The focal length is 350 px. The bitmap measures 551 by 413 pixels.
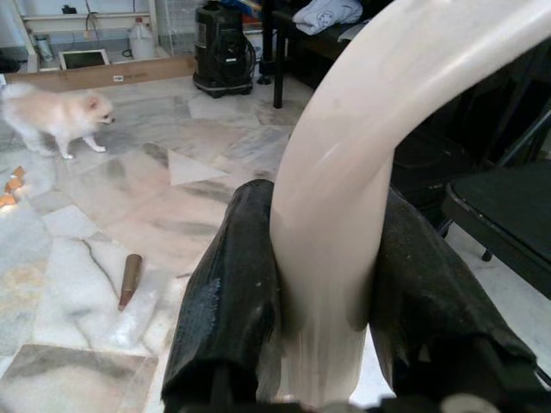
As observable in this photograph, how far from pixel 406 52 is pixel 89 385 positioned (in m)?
0.862

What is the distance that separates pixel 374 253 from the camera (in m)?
0.064

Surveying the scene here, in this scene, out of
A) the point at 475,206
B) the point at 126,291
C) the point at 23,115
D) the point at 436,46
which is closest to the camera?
the point at 436,46

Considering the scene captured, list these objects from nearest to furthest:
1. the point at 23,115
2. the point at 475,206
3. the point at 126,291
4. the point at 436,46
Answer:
the point at 436,46
the point at 475,206
the point at 126,291
the point at 23,115

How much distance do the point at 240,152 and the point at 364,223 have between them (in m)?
1.361

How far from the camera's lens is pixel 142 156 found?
1327 mm

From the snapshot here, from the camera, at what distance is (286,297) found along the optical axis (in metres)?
0.068

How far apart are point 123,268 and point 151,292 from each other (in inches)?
4.83

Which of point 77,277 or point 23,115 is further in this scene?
point 23,115

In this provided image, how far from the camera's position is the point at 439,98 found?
7.6 centimetres

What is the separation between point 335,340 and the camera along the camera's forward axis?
0.241 ft

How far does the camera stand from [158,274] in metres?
0.912

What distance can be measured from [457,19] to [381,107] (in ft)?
0.073

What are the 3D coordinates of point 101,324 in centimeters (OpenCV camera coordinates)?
(-41.5, 29.4, 79.8)

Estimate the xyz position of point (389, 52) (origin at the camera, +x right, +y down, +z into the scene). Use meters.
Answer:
(0.026, -0.034, 0.078)

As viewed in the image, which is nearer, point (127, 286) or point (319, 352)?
point (319, 352)

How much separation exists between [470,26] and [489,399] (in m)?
0.080

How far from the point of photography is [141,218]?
106.5cm

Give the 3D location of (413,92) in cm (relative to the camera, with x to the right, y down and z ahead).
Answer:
(3.0, -2.4, 7.5)

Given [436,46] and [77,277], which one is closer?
[436,46]

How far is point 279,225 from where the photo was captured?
0.062m

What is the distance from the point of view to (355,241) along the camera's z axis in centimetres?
6.1

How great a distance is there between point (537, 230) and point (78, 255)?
1053 millimetres
